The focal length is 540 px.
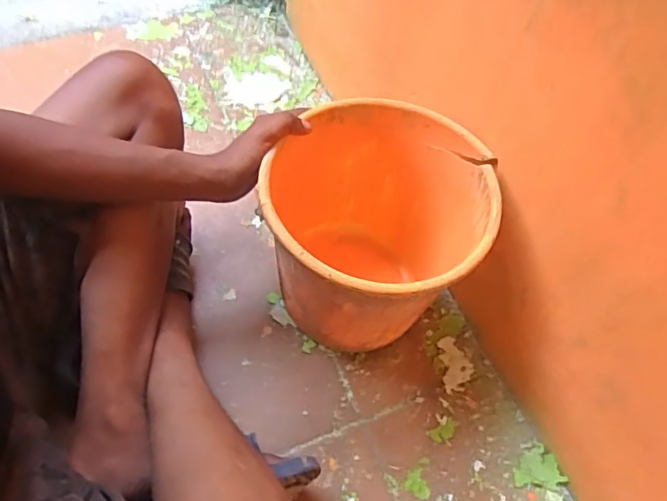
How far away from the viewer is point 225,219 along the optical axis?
31.30 inches

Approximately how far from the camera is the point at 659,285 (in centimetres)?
44.4

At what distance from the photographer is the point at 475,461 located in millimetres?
649

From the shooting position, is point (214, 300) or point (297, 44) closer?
point (214, 300)

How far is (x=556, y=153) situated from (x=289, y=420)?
1.358ft

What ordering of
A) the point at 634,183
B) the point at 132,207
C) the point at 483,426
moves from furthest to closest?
1. the point at 483,426
2. the point at 132,207
3. the point at 634,183

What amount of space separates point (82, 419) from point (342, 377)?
30.4 cm

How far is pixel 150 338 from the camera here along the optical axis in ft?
1.90

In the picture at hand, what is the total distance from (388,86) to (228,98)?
297 millimetres

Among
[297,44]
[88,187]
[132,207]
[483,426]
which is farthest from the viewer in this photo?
[297,44]

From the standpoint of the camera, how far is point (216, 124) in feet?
2.87

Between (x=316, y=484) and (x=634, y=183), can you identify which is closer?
(x=634, y=183)

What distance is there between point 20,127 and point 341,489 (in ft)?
1.65

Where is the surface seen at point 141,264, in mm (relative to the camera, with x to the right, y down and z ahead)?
(-212, 15, 585)

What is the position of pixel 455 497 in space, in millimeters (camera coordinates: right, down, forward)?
(137, 280, 626)

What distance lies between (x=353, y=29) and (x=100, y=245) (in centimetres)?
50.1

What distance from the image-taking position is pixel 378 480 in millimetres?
624

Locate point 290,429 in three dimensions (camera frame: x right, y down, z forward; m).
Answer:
(-0.052, 0.213, 0.643)

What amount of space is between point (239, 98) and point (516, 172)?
0.52m

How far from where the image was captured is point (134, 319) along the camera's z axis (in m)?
0.56

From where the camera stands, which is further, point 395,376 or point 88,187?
point 395,376

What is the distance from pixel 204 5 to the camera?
1.06m

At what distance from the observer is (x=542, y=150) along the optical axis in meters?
0.54
